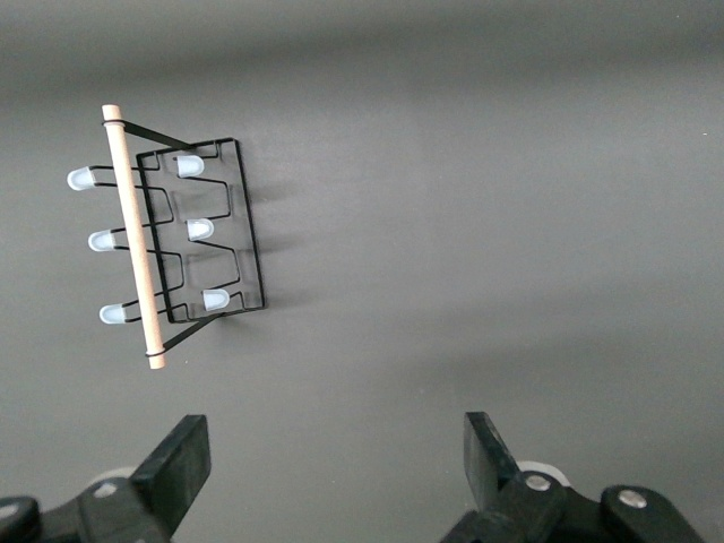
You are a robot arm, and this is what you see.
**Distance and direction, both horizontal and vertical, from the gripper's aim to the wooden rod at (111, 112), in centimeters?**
21.4cm left / 18.7cm up

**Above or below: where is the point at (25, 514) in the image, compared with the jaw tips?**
below

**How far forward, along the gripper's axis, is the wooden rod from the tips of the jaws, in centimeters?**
about 23.6cm

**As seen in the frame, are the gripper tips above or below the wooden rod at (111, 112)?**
below

